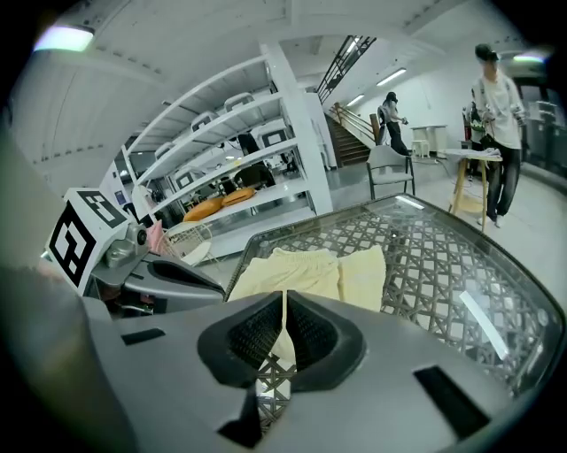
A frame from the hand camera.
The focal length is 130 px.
Which is nearest the camera out of the spot at 361,134 and the spot at 384,211? Answer: spot at 384,211
The spot at 325,155 vs the spot at 202,300: is the first one nearer the camera? Answer yes or no. Answer: No.
Which sits in front relative to the camera, the spot at 284,198 or the spot at 306,222? Answer: spot at 306,222
